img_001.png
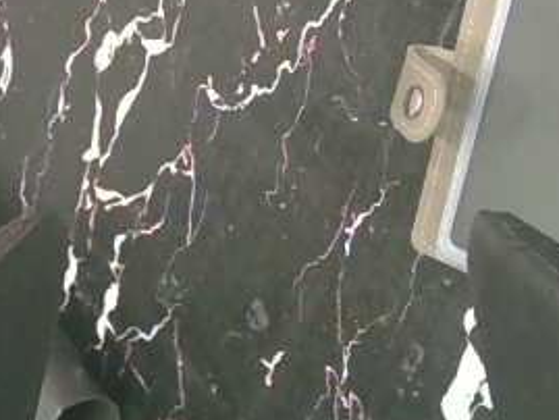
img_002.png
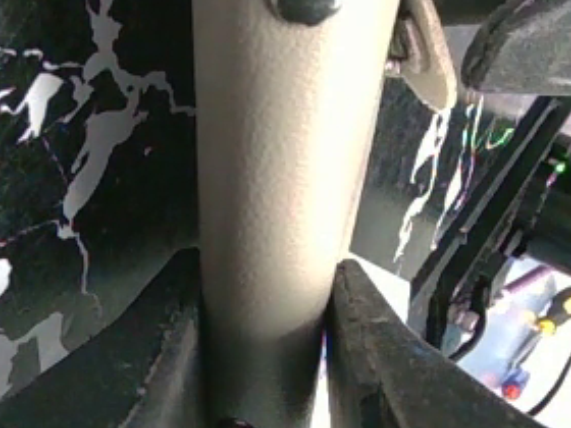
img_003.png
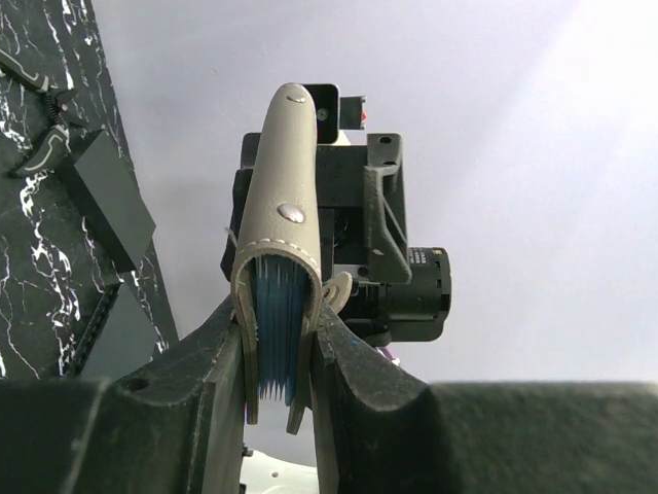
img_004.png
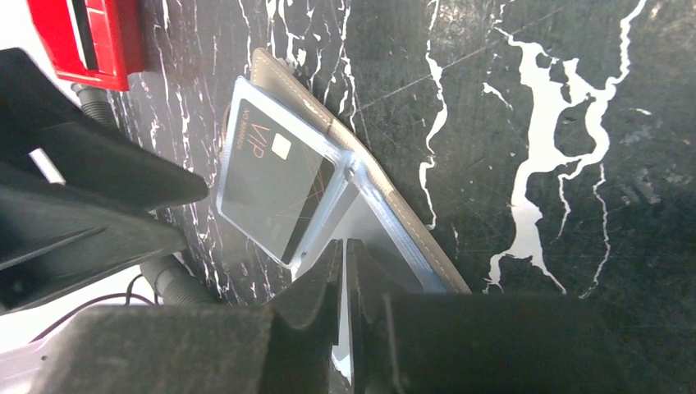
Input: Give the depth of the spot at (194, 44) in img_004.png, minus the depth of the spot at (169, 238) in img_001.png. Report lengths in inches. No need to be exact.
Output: -5 inches
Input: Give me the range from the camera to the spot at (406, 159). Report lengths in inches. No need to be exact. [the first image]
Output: roughly 12 inches
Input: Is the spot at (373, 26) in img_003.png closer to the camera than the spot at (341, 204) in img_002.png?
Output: no
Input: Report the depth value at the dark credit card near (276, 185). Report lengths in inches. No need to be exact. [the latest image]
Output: roughly 7 inches
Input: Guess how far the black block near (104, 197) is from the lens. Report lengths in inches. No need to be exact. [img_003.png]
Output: roughly 20 inches
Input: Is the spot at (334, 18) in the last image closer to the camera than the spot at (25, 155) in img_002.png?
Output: no
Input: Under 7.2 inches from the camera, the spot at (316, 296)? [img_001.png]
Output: no
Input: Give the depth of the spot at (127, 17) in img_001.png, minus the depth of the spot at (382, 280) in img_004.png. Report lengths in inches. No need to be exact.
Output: 12 inches
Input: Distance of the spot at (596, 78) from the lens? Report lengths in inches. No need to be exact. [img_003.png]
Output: roughly 24 inches
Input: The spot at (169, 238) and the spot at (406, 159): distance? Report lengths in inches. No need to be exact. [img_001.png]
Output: roughly 5 inches
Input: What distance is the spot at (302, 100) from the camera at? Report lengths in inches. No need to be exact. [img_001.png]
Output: roughly 13 inches
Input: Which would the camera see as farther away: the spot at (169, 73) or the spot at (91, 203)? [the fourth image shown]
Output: the spot at (169, 73)
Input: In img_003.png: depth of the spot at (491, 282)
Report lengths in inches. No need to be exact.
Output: roughly 27 inches
